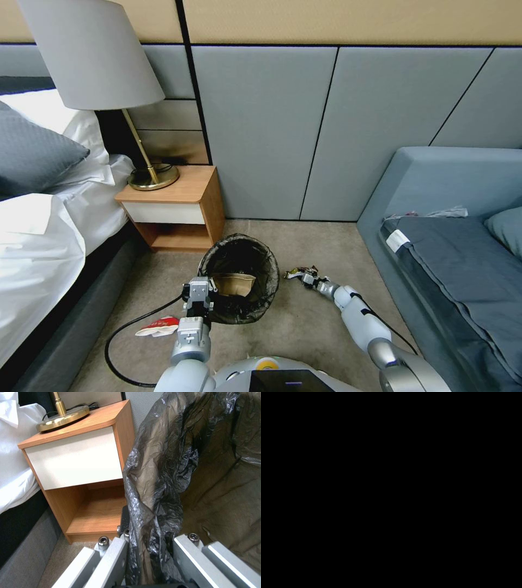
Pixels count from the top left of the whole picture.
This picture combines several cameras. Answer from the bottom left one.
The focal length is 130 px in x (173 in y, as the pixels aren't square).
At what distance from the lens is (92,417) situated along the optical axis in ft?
1.569

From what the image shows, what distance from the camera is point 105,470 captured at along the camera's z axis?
1.479ft

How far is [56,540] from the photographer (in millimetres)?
677

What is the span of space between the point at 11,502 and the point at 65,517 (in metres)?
0.226

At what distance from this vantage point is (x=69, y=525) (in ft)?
2.170

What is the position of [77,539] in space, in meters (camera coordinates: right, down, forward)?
(-0.258, 0.176, 0.654)

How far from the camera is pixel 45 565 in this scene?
1.969 ft

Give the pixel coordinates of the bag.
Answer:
(155, 506)

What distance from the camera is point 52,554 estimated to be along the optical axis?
641 mm

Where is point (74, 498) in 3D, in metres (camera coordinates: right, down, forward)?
(-0.297, 0.027, 0.710)

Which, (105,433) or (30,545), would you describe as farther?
(30,545)

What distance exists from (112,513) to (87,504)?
182 mm

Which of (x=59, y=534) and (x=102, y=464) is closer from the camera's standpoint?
(x=102, y=464)

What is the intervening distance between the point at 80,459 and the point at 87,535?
298 millimetres

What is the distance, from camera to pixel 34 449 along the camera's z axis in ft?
1.494

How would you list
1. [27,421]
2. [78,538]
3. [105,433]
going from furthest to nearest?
[78,538], [27,421], [105,433]

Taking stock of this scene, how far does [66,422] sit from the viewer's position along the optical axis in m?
0.478

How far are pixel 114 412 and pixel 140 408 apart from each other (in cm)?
22.0
